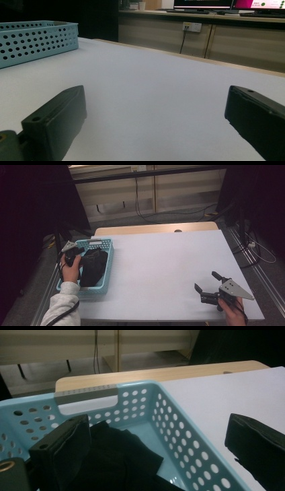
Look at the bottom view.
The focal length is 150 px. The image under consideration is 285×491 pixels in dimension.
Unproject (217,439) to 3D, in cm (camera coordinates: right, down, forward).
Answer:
(13.7, 5.4, 26.7)

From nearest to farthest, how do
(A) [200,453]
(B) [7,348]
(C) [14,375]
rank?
1. (A) [200,453]
2. (B) [7,348]
3. (C) [14,375]

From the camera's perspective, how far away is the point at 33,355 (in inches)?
44.89

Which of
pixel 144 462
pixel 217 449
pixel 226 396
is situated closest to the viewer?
pixel 144 462

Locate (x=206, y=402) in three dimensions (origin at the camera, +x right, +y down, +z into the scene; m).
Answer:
(0.152, -0.020, 0.345)

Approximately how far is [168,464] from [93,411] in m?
0.136

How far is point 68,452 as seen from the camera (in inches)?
2.67

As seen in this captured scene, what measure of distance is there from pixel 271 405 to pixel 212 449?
0.344 meters

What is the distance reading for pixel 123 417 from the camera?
24.5 cm

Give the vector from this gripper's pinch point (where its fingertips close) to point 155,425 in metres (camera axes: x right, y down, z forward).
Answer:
(0.013, 0.018, 0.136)

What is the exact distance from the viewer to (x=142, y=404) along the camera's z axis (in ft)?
0.798

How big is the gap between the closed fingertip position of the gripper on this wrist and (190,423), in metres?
0.072

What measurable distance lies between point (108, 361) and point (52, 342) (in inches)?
24.66

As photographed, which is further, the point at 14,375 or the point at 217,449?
the point at 14,375

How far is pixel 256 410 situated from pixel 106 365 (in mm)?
1650

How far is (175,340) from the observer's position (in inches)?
63.05

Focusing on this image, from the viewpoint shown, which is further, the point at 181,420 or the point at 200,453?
the point at 181,420

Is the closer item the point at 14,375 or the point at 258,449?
the point at 258,449

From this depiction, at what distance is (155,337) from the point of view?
1.486 m

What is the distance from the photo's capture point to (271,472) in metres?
0.063

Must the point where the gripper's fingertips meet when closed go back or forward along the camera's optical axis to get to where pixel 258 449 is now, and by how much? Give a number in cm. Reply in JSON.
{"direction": "back", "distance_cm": 4.5}

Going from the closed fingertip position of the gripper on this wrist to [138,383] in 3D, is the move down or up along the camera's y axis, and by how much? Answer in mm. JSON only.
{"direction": "up", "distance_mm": 48}

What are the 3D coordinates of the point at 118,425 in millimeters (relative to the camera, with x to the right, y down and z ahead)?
(-41, 24, 250)

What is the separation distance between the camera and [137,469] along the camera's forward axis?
201mm

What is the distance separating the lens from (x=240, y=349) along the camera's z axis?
3.872 ft

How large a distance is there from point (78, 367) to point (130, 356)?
2.212 ft

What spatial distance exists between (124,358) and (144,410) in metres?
1.771
